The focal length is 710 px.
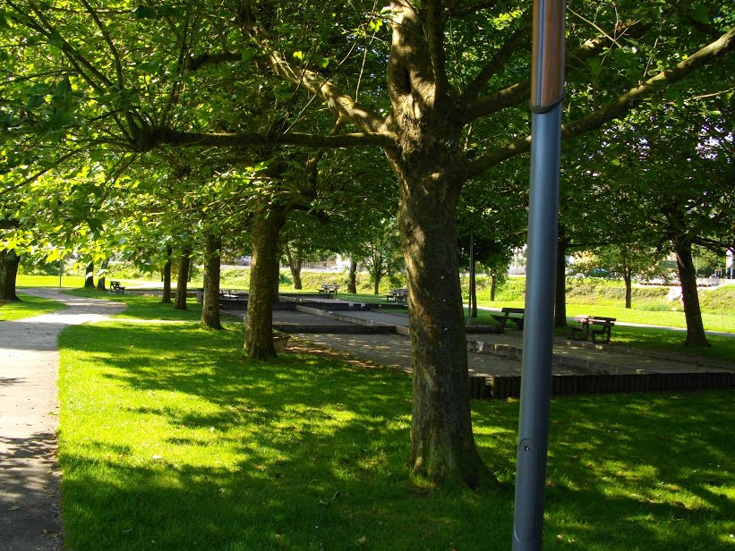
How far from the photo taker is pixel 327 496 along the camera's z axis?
19.1 feet

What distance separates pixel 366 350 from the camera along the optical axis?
1650cm

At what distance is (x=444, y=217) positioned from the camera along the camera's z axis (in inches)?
246

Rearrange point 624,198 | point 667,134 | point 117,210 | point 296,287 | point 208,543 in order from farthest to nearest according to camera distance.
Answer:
point 296,287
point 624,198
point 667,134
point 117,210
point 208,543

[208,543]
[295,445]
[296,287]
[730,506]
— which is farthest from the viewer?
[296,287]

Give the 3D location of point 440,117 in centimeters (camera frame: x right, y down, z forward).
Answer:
(65, -140, 628)

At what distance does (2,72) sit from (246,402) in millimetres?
4949

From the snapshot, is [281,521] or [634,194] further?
[634,194]

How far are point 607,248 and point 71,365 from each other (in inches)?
810

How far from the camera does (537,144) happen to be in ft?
9.16

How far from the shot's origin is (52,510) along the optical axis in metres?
5.20

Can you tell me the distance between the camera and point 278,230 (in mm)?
13406

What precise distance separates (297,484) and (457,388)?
5.30ft

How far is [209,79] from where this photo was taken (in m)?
8.51

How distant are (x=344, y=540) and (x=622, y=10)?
5452 mm

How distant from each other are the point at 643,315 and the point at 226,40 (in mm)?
31418

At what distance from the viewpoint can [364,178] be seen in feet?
44.5

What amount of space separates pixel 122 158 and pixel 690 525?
226 inches

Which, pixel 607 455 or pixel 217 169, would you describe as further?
pixel 217 169

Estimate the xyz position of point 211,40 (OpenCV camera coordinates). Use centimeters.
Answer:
(-192, -289, 863)

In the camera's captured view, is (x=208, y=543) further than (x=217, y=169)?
No

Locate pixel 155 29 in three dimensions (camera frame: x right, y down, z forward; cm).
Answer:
(-247, -286, 815)

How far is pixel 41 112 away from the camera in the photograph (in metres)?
5.52
